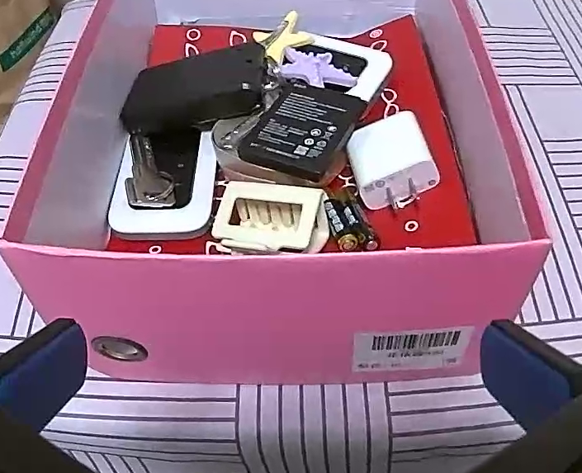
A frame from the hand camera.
which one closer to camera, the spot at 534,234 or the red patterned sheet seen at 451,211? The spot at 534,234
The cream holder seen at 271,218 is how far from the camera, in mm? No need to be exact. 327 mm
200 mm — is the white plug charger seen at 395,157 closer than that to the camera? (Y/N) N
Please tell me the depth of the black case seen at 196,91 as seen from the camera. In mm, please. No need to be exact. 367 mm
what depth is the lilac clip seen at 319,59 at
In mm, please. No need to be exact. 397 mm
Need depth of the flat black battery pack seen at 301,134 from the camera. In mm, please. No need to be exact. 335 mm
Which lies at the greater depth: the spot at 474,216 or the barcode sticker seen at 412,346? The spot at 474,216
Depth-wise, the box seen at 271,315 or the spot at 476,82: which comes first? The box seen at 271,315
